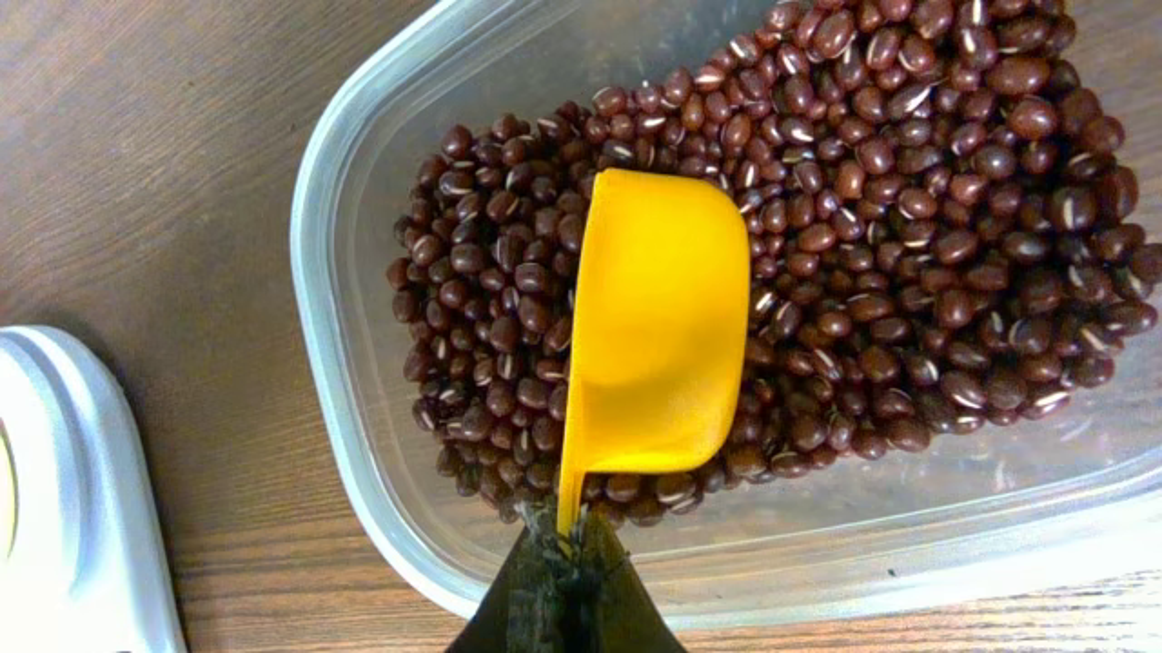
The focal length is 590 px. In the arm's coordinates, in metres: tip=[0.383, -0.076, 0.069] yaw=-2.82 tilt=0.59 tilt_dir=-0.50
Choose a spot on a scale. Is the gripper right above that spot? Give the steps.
Scale: at (86, 595)
Spot straight below the gripper: (642, 486)
Offset right in the image ≈ -0.264 m
Offset up in the image ≈ -0.087 m
Image right, in the arm's axes = (cos(yaw), sin(yaw)) = (cos(-2.82), sin(-2.82)) = (-0.949, -0.316)
Image up, in the arm's axes = (-sin(yaw), cos(yaw)) = (0.316, -0.949)
Move = offset right × image right + offset up × image up = -0.264 × (-0.949, -0.316) + (-0.087) × (0.316, -0.949) = (0.223, 0.166) m
New position = tip + move = (0.383, -0.076) + (0.223, 0.166) = (0.606, 0.090) m
Distance to move = √(0.223² + 0.166²) = 0.278 m
Lined up (within 0.02 m)? 0.278 ≥ 0.02, so no
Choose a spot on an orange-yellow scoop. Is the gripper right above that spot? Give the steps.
Orange-yellow scoop: at (663, 278)
Spot straight below the gripper: (642, 486)
Offset right in the image ≈ 0.010 m
Offset up in the image ≈ 0.043 m
Image right, in the arm's axes = (cos(yaw), sin(yaw)) = (cos(-2.82), sin(-2.82)) = (-0.949, -0.316)
Image up, in the arm's axes = (-sin(yaw), cos(yaw)) = (0.316, -0.949)
Move = offset right × image right + offset up × image up = 0.010 × (-0.949, -0.316) + 0.043 × (0.316, -0.949) = (0.004, -0.044) m
New position = tip + move = (0.383, -0.076) + (0.004, -0.044) = (0.387, -0.120) m
Distance to move = √(0.004² + (-0.044)²) = 0.044 m
Lined up (within 0.02 m)? 0.044 ≥ 0.02, so no
